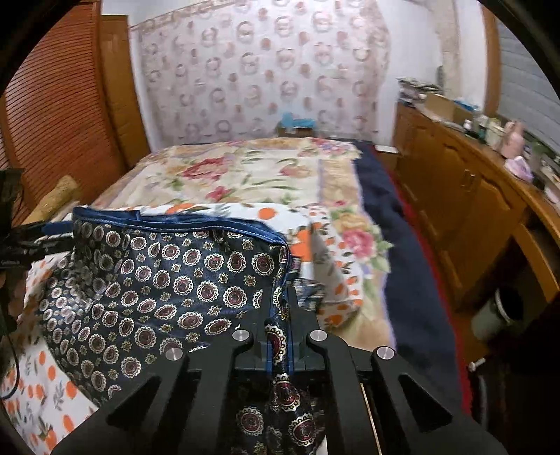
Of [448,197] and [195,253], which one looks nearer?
[195,253]

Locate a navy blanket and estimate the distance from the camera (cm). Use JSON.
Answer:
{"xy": [398, 244], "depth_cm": 56.7}

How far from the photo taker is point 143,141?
1.751 metres

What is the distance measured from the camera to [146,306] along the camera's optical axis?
0.672 feet

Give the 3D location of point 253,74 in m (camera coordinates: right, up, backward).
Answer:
(-0.203, 1.340, -1.403)

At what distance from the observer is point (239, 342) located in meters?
0.077

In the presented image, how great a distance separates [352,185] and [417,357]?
0.657 m

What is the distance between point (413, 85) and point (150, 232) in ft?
5.866

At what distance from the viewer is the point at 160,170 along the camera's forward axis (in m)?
1.030

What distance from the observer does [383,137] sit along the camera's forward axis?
5.318 feet

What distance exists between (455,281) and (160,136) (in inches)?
105.31

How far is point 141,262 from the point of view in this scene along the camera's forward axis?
22.4cm

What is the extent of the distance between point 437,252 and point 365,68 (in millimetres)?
1453

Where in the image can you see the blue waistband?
(182,224)

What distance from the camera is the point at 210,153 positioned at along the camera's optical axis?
1.142 metres

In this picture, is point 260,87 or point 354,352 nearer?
point 354,352

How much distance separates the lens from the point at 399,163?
1.548 metres

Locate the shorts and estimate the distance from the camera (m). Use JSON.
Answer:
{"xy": [168, 280], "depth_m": 0.217}

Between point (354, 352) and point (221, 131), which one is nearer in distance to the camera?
point (354, 352)

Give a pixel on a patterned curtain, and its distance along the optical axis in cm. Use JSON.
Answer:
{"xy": [259, 70], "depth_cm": 137.7}

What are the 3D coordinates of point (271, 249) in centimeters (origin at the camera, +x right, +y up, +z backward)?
(-0.6, -0.9, -19.4)
